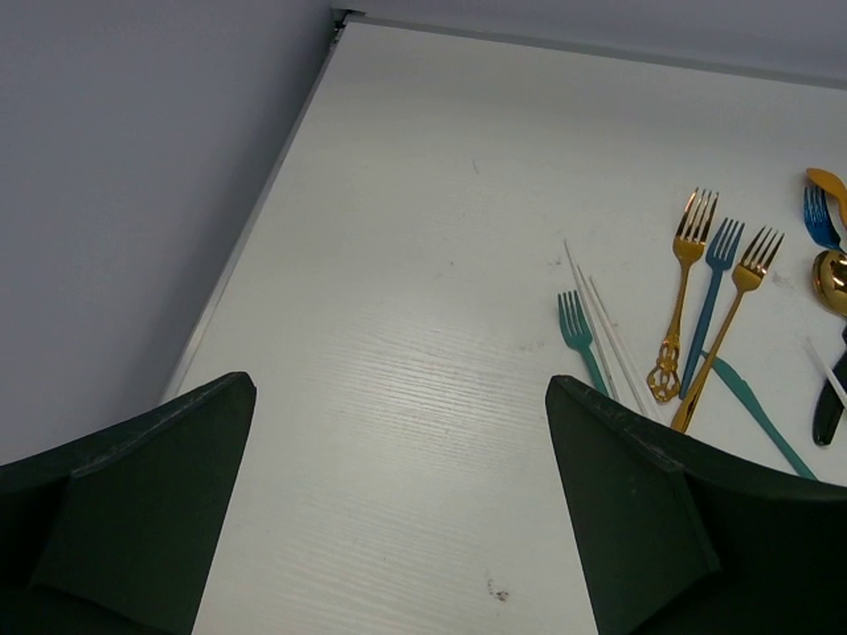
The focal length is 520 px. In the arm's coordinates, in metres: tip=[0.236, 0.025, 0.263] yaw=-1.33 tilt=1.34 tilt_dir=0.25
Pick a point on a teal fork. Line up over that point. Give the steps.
Teal fork: pixel (572, 318)
Where the gripper would land: (424, 504)
Error right in the image ≈ 0.125 m
Error up in the image ≈ 0.150 m
Image right, in the arm's axes = (cos(yaw), sin(yaw)) = (cos(-1.33), sin(-1.33)) = (0.238, -0.971)
Image up, in the arm's axes = (-sin(yaw), cos(yaw)) = (0.971, 0.238)
Move = error right · image right + error up · image up = 0.125 · (0.238, -0.971) + 0.150 · (0.971, 0.238) = (0.175, -0.086) m
Target = tip + move = (0.236, 0.025) + (0.175, -0.086) = (0.411, -0.061) m
Distance to move = √(0.175² + (-0.086)²) = 0.195 m
Already lined up (within 0.02 m)? 0.195 ≥ 0.02, so no
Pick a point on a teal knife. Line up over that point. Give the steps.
Teal knife: pixel (739, 386)
Where the gripper would land: (424, 504)
Error right in the image ≈ 0.249 m
Error up in the image ≈ 0.087 m
Image right, in the arm's axes = (cos(yaw), sin(yaw)) = (cos(-1.33), sin(-1.33)) = (0.238, -0.971)
Image up, in the arm's axes = (-sin(yaw), cos(yaw)) = (0.971, 0.238)
Move = error right · image right + error up · image up = 0.249 · (0.238, -0.971) + 0.087 · (0.971, 0.238) = (0.144, -0.221) m
Target = tip + move = (0.236, 0.025) + (0.144, -0.221) = (0.380, -0.196) m
Distance to move = √(0.144² + (-0.221)²) = 0.264 m
Already lined up (within 0.02 m)? 0.264 ≥ 0.02, so no
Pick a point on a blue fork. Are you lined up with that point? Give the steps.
Blue fork: pixel (724, 244)
Where the gripper would land: (424, 504)
Error right in the image ≈ 0.270 m
Error up in the image ≈ 0.221 m
Image right, in the arm's axes = (cos(yaw), sin(yaw)) = (cos(-1.33), sin(-1.33)) = (0.238, -0.971)
Image up, in the arm's axes = (-sin(yaw), cos(yaw)) = (0.971, 0.238)
Move = error right · image right + error up · image up = 0.270 · (0.238, -0.971) + 0.221 · (0.971, 0.238) = (0.279, -0.210) m
Target = tip + move = (0.236, 0.025) + (0.279, -0.210) = (0.515, -0.185) m
Distance to move = √(0.279² + (-0.210)²) = 0.349 m
Lined up (within 0.02 m)? 0.349 ≥ 0.02, so no
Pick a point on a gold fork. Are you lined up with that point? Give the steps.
Gold fork: pixel (690, 241)
Where the gripper would land: (424, 504)
Error right in the image ≈ 0.239 m
Error up in the image ≈ 0.223 m
Image right, in the arm's axes = (cos(yaw), sin(yaw)) = (cos(-1.33), sin(-1.33)) = (0.238, -0.971)
Image up, in the arm's axes = (-sin(yaw), cos(yaw)) = (0.971, 0.238)
Move = error right · image right + error up · image up = 0.239 · (0.238, -0.971) + 0.223 · (0.971, 0.238) = (0.273, -0.179) m
Target = tip + move = (0.236, 0.025) + (0.273, -0.179) = (0.509, -0.154) m
Distance to move = √(0.273² + (-0.179)²) = 0.326 m
Lined up (within 0.02 m)? 0.326 ≥ 0.02, so no
